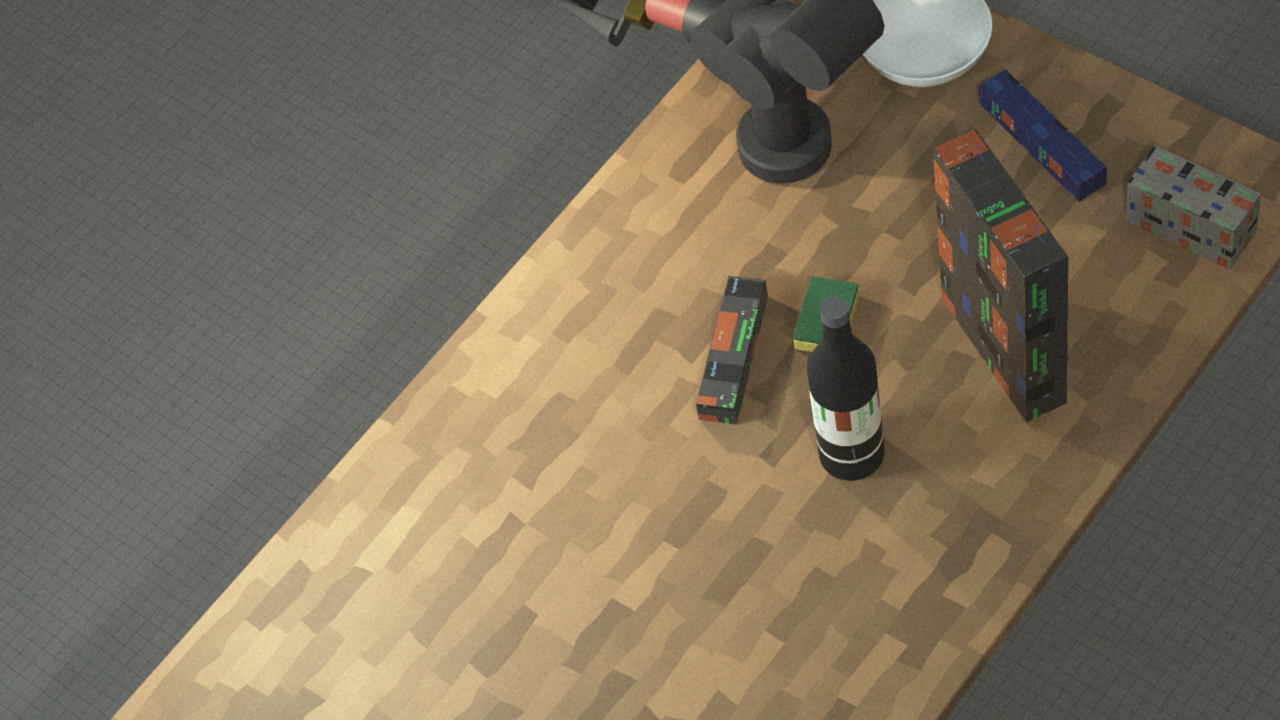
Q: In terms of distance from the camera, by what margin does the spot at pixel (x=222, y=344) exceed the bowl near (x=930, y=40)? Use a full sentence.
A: With the bowl near (x=930, y=40) set to zero depth, the spot at pixel (x=222, y=344) sits at 0.74 m.
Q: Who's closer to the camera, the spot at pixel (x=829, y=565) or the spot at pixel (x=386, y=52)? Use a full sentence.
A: Between the spot at pixel (x=829, y=565) and the spot at pixel (x=386, y=52), the one closer to the camera is the spot at pixel (x=829, y=565).
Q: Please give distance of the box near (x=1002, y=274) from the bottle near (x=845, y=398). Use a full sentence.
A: The real-world distance between the box near (x=1002, y=274) and the bottle near (x=845, y=398) is approximately 0.22 m.
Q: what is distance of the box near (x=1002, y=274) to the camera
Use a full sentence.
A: In camera coordinates, the box near (x=1002, y=274) has a depth of 2.87 m.
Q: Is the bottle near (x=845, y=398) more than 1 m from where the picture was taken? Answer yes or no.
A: yes
